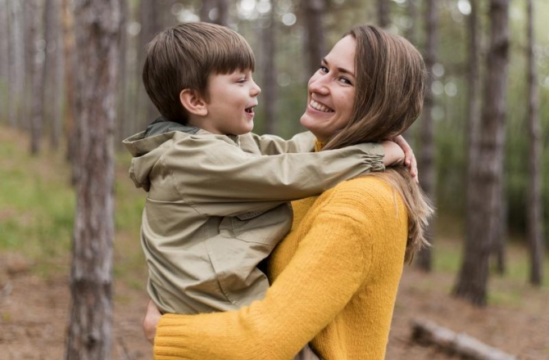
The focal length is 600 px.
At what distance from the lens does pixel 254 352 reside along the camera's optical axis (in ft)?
5.08

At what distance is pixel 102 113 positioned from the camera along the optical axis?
150 inches

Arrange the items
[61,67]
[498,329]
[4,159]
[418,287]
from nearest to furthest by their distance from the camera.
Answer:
[498,329] → [418,287] → [4,159] → [61,67]

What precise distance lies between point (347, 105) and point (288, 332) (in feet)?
2.46

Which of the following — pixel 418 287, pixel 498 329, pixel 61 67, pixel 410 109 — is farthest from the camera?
pixel 61 67

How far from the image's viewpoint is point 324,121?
1972 mm

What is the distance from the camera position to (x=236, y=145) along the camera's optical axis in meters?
1.94

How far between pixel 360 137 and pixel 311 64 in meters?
6.07

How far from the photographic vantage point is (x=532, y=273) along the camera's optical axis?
13.3 m

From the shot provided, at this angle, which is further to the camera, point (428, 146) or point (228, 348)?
point (428, 146)

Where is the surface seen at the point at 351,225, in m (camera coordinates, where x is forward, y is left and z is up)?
(1.58, -0.20, -0.12)

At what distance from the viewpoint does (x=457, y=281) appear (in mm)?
9883

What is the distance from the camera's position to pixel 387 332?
1.90 m

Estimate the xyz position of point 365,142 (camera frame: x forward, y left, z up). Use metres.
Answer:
(1.87, -0.28, 0.12)

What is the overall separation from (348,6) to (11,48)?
15.0 metres

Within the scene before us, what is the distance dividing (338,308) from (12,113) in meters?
26.4

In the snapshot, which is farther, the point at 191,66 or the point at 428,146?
the point at 428,146

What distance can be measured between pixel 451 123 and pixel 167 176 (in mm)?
23268

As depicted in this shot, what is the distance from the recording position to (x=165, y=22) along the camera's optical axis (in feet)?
71.6

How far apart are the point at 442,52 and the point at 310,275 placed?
80.8 feet

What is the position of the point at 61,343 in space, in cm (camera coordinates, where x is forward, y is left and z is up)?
(566, 201, -154)

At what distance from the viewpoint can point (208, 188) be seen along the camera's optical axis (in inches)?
68.6

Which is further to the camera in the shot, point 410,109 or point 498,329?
point 498,329
